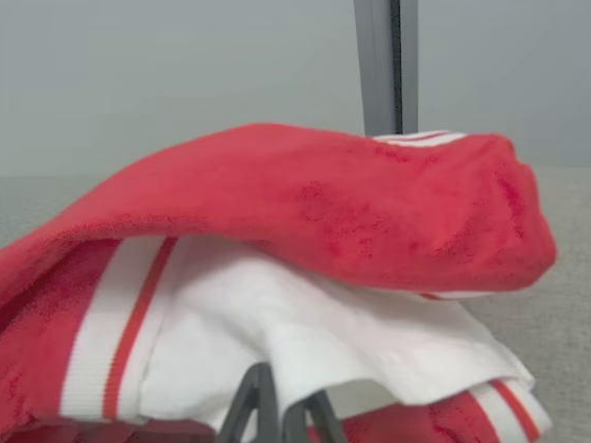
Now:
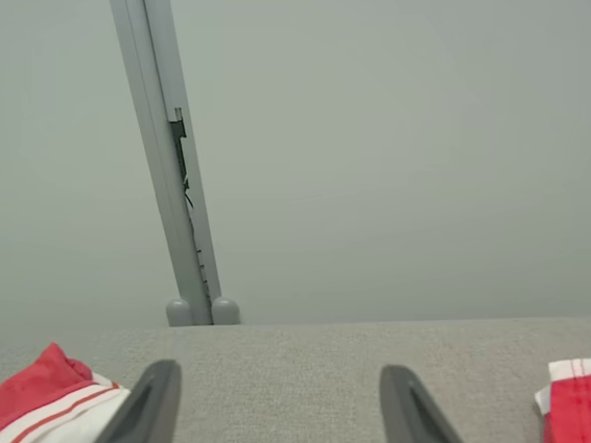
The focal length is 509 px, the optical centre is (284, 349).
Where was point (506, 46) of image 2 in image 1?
out of view
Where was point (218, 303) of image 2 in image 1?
hidden
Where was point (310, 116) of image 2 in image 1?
out of view
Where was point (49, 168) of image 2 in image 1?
out of view
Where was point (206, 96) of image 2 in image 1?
out of view
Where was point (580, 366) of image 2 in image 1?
out of view
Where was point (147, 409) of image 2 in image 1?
on the gripper
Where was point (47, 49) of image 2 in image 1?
out of view
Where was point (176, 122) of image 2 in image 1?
out of view
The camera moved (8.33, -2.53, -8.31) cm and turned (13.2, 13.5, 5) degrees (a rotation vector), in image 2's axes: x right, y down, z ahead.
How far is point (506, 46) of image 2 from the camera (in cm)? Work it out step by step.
In image 1: out of view, so can't triangulate
Estimated depth: about 51.7 cm
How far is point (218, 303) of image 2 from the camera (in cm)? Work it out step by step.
In image 1: hidden, so can't triangulate
Estimated depth: about 74.1 cm
